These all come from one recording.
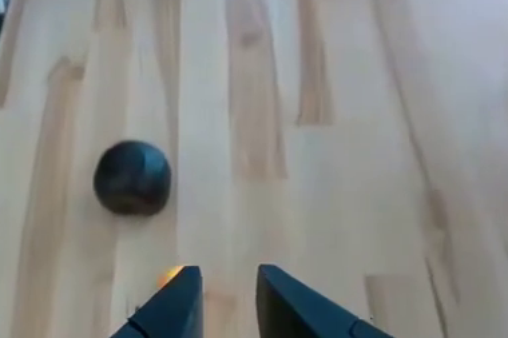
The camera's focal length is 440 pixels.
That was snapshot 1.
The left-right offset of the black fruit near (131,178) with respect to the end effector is 2.2 inches to the left.
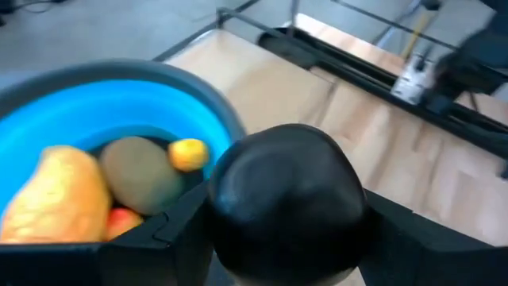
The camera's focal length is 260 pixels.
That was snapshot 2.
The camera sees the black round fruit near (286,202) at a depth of 2.8 inches.
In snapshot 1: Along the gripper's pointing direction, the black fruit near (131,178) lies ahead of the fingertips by 7.6 inches.
